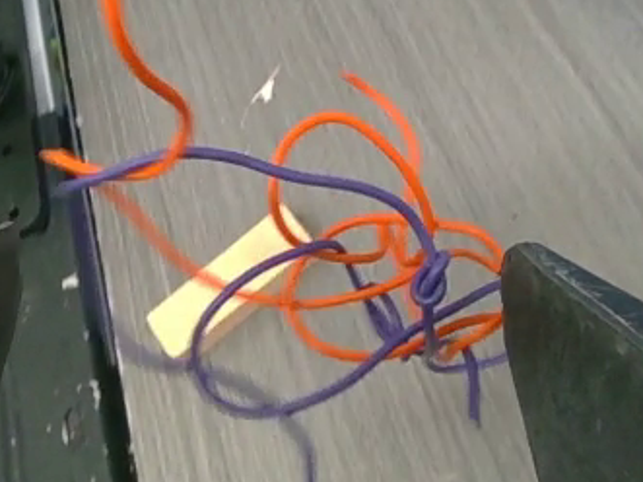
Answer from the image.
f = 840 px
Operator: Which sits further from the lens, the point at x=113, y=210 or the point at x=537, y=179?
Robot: The point at x=113, y=210 is more distant.
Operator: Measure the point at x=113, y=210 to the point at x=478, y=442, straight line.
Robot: roughly 198 millimetres
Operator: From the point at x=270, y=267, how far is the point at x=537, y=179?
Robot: ~112 millimetres
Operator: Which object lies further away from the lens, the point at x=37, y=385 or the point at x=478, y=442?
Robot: Looks like the point at x=37, y=385.
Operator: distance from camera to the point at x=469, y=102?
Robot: It's 361 millimetres away.
